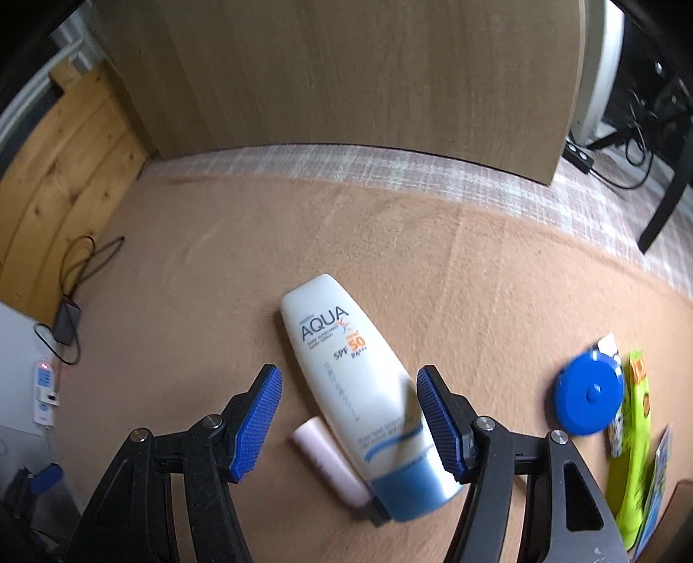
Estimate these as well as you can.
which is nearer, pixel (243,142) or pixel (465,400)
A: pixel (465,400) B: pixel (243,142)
A

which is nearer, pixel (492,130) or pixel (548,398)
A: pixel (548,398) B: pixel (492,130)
A

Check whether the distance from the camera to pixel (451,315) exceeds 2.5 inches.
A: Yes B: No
A

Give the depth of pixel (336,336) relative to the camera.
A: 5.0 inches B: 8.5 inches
A

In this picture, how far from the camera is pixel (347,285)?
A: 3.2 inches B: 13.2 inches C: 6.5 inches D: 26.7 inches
C

